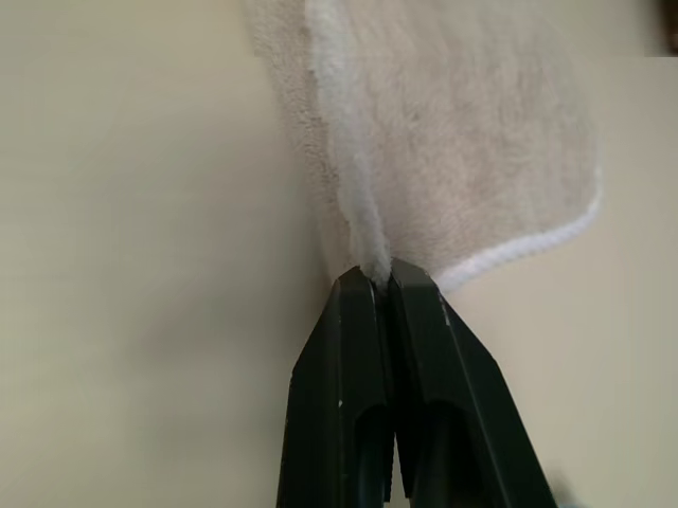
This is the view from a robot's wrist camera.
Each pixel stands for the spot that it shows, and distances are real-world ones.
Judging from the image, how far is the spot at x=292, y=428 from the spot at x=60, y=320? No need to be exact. 7 centimetres
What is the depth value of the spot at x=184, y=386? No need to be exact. 10 centimetres
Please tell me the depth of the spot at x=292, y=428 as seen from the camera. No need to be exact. 6 centimetres
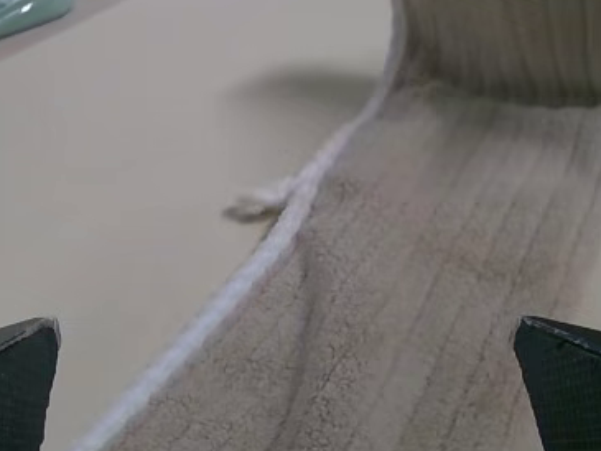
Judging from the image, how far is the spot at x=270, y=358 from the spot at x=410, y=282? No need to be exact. 6 centimetres
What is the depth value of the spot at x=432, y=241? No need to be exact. 24 centimetres
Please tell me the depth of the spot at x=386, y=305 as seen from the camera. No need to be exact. 21 centimetres
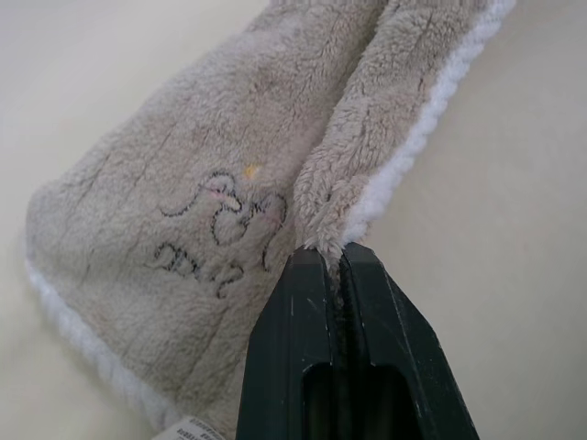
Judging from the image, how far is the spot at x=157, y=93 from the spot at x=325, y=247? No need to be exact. 9 centimetres
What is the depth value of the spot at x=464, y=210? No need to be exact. 12 centimetres
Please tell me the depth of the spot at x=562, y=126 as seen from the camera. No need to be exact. 12 centimetres
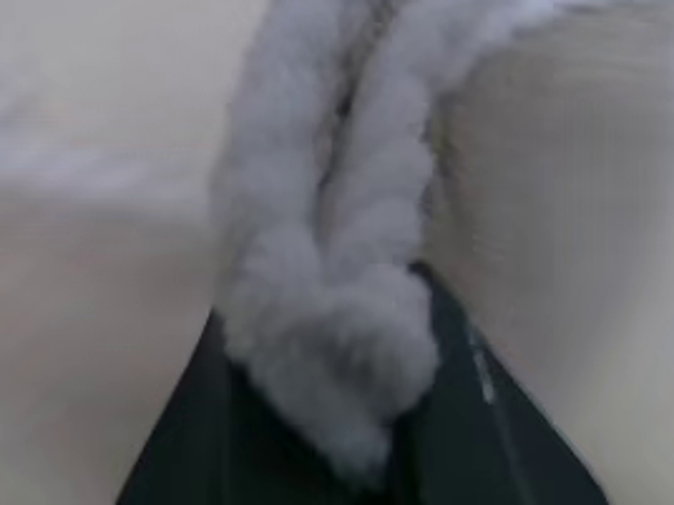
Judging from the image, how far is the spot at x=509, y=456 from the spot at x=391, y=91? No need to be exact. 3 centimetres
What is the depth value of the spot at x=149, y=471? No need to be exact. 6 centimetres
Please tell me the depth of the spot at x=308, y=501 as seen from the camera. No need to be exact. 6 centimetres
